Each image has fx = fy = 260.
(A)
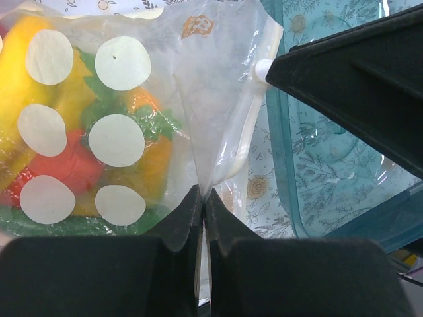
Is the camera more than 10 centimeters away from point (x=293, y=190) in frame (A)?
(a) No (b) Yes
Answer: b
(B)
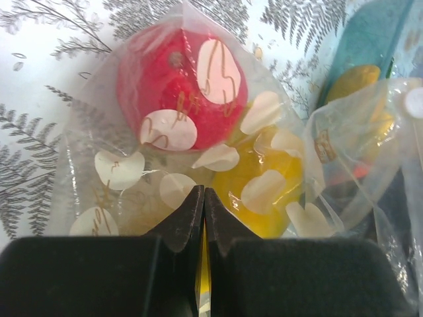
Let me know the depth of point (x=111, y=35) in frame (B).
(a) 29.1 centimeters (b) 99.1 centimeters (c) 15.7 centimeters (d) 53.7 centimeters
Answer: c
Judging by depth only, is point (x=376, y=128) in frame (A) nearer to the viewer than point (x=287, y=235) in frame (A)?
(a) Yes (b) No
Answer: a
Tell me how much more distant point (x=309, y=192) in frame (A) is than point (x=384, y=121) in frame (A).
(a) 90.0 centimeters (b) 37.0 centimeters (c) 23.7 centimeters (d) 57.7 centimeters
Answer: c
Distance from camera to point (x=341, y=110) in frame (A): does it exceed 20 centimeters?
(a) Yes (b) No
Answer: b
